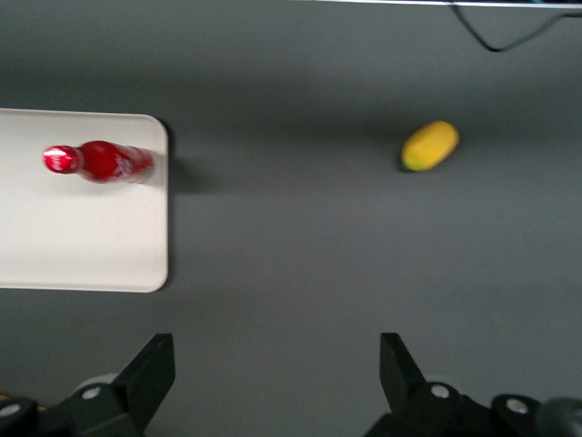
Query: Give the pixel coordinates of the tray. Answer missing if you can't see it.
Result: (82, 237)
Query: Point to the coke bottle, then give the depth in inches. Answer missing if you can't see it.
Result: (100, 163), 15.6 in
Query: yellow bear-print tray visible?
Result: no
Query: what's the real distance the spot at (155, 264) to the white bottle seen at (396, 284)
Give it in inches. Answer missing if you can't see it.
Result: missing
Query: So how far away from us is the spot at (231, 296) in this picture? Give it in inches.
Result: 21.7 in
